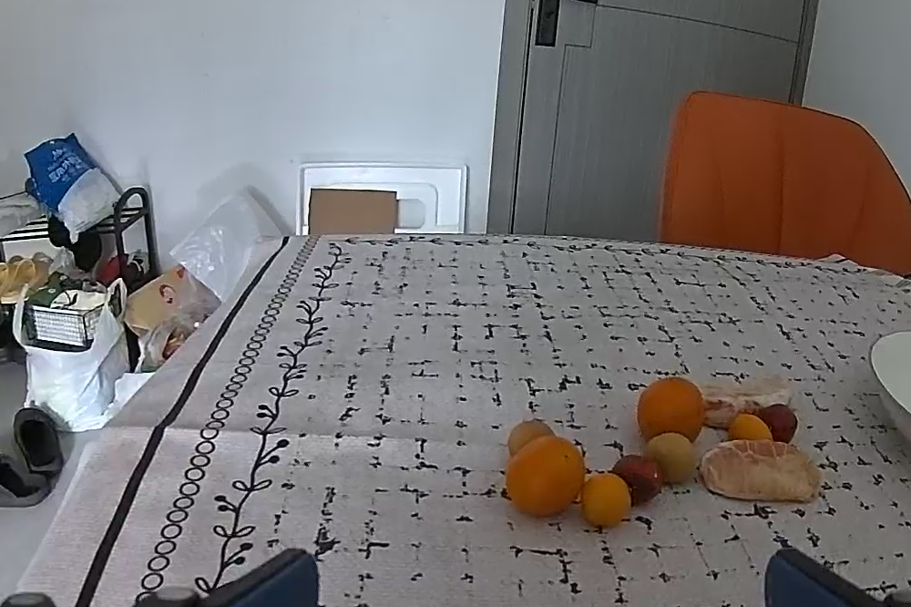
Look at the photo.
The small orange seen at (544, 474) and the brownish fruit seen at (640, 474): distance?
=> 5.1cm
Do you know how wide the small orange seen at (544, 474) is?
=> 3.6cm
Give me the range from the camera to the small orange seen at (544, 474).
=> 31.0cm
